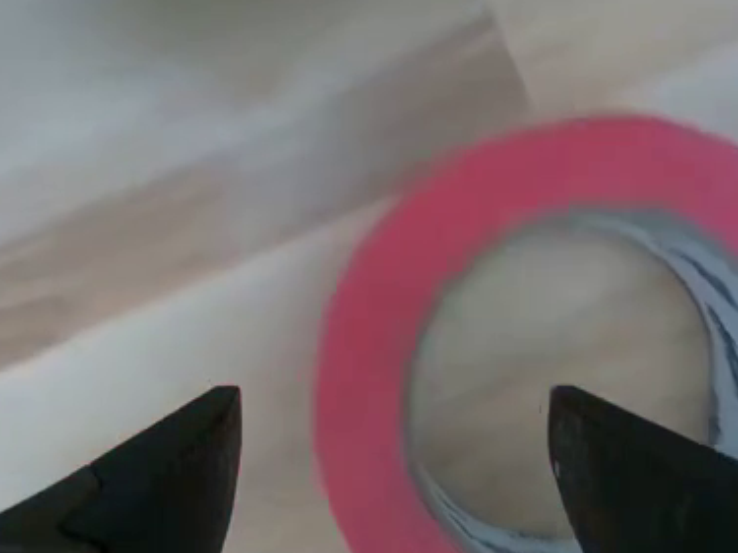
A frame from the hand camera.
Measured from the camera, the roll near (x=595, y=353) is 0.158 m away.
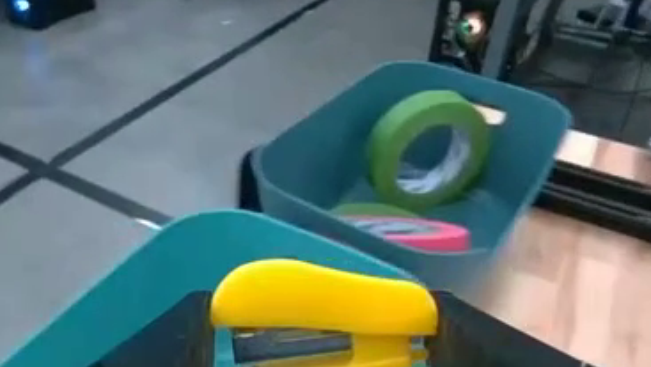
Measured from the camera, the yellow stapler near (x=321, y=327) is 0.096 m away.
